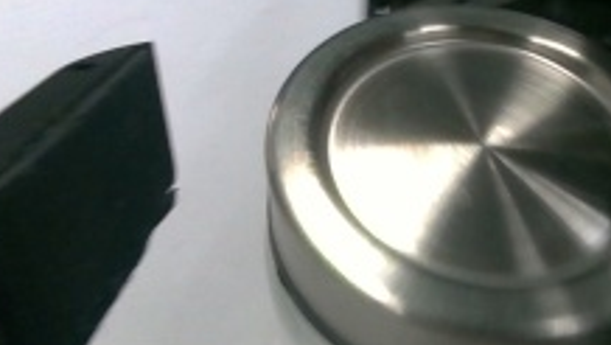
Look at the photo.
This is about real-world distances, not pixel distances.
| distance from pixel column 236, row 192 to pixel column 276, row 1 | 5.7 inches |
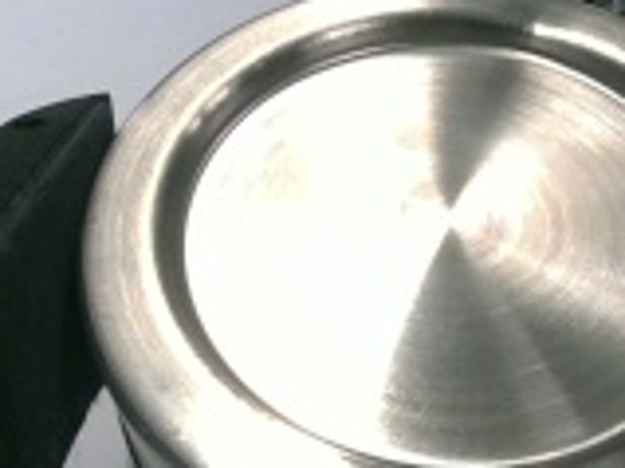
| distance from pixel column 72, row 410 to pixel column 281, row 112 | 1.5 inches |
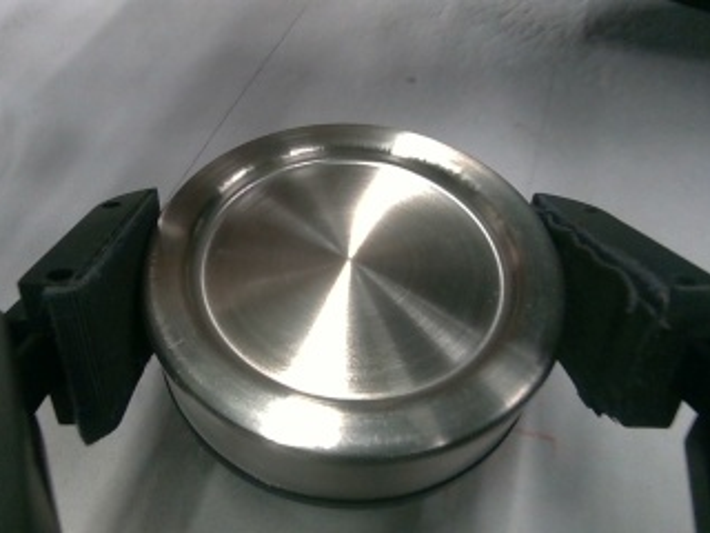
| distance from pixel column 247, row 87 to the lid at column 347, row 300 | 3.9 inches |
